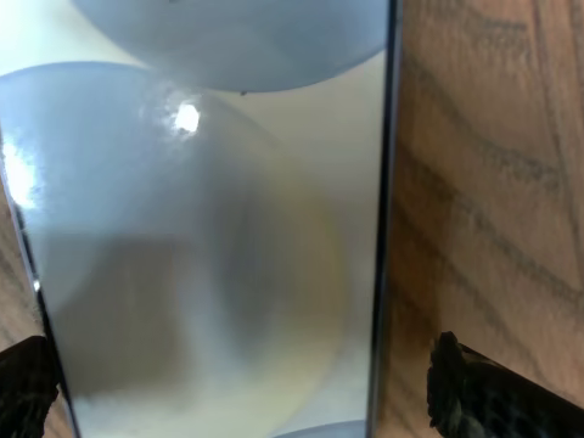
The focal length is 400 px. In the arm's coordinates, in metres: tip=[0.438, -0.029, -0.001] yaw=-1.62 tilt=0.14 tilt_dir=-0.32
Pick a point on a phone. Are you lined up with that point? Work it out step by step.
Phone: at (191, 114)
Where the gripper would land: (244, 357)
Offset right in the image ≈ -0.011 m
Offset up in the image ≈ 0.057 m
Image right, in the arm's axes = (cos(yaw), sin(yaw)) = (cos(-1.62), sin(-1.62)) = (-0.049, -0.999)
Image up, in the arm's axes = (-sin(yaw), cos(yaw)) = (0.999, -0.049)
Move = offset right × image right + offset up × image up = -0.011 × (-0.049, -0.999) + 0.057 × (0.999, -0.049) = (0.057, 0.008) m
Target = tip + move = (0.438, -0.029) + (0.057, 0.008) = (0.495, -0.021) m
Length of the move = √(0.057² + 0.008²) = 0.058 m
Lined up (within 0.02 m)? 0.058 ≥ 0.02, so no
